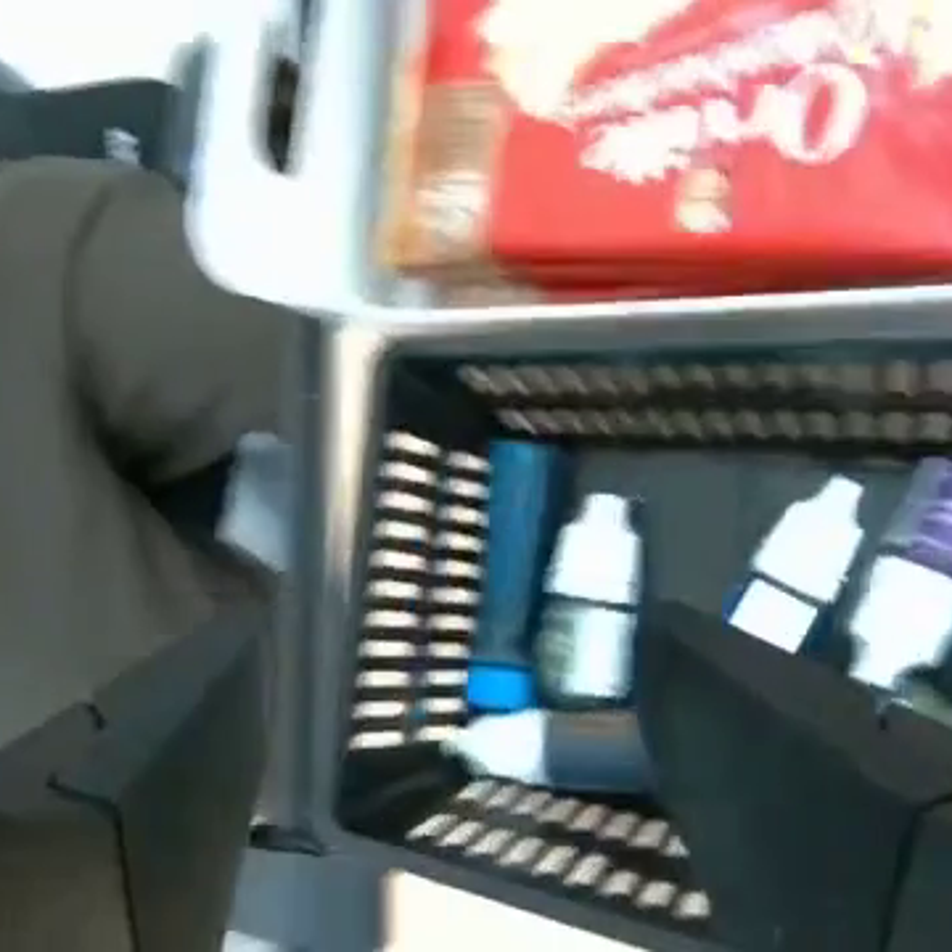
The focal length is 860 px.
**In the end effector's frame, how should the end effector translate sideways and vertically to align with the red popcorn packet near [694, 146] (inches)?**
Go 2.3 in to the right and 2.3 in up.

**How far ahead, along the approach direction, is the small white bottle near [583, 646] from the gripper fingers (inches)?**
3.1 in forward.

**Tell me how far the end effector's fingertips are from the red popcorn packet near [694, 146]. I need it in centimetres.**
12.5 cm, roughly.

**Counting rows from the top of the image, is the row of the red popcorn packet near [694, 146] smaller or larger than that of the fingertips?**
The row number is smaller for the red popcorn packet near [694, 146].

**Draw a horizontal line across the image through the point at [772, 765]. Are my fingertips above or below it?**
In the image, the fingertips are above the point at [772, 765].

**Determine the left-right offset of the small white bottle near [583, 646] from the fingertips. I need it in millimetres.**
I'd say 40 mm to the right.

